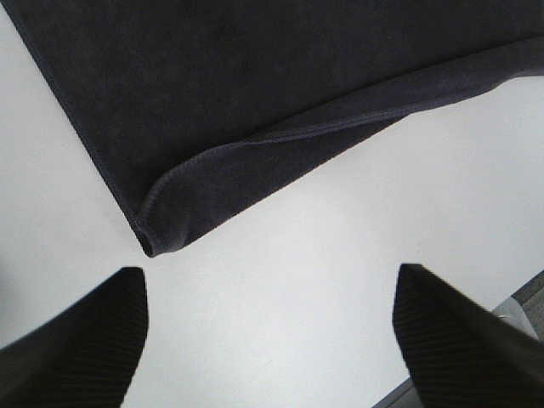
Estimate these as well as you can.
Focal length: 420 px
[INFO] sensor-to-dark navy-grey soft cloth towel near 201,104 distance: 26.9 cm.
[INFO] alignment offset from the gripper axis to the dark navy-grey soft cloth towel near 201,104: Left: 4.2 cm, up: 2.6 cm.
